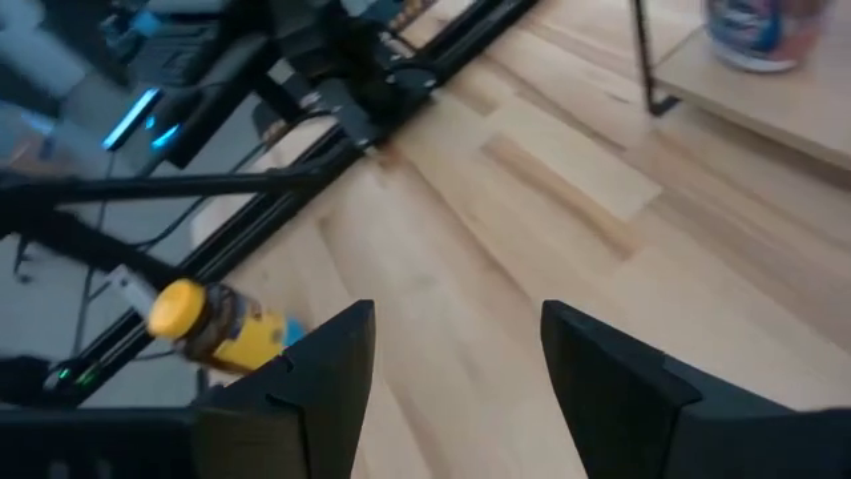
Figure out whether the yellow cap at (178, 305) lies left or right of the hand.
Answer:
Left.
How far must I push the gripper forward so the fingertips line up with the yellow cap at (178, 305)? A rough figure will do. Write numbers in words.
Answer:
Twenty-one centimetres.
